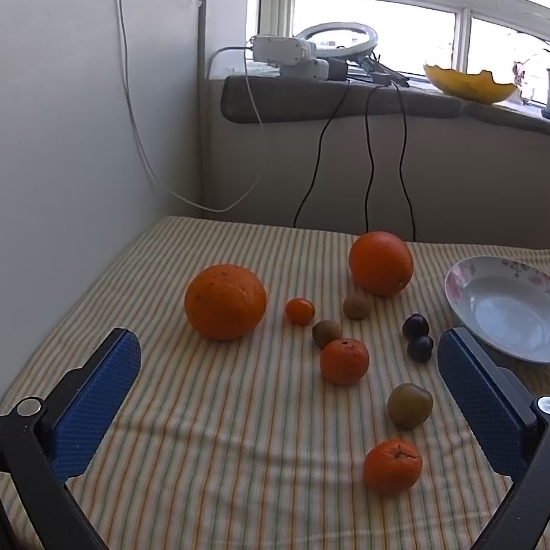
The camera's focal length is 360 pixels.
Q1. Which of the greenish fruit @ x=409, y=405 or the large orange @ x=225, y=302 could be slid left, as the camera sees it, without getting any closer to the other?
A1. the large orange

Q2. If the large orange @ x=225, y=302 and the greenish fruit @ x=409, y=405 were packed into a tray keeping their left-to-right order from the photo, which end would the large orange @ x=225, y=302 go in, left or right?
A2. left

